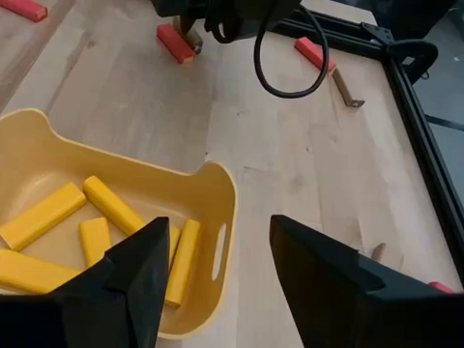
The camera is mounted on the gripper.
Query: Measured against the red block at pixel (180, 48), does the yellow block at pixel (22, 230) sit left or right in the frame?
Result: left
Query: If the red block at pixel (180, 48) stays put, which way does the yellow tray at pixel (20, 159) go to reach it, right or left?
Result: right
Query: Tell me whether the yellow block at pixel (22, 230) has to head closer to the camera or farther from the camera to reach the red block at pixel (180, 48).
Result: farther
